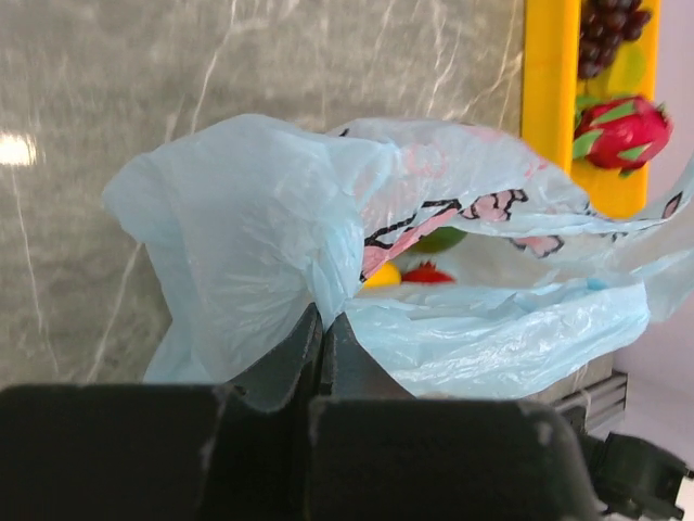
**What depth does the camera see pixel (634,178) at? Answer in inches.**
Estimated at 23.2 inches.

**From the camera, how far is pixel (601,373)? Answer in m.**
It's roughly 0.712 metres from the lens.

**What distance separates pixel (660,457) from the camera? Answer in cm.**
Depth: 48.1 centimetres.

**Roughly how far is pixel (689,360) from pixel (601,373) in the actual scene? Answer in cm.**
About 14.4 centimetres.

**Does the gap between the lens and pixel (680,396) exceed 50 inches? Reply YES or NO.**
NO

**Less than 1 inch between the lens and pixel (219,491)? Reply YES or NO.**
NO

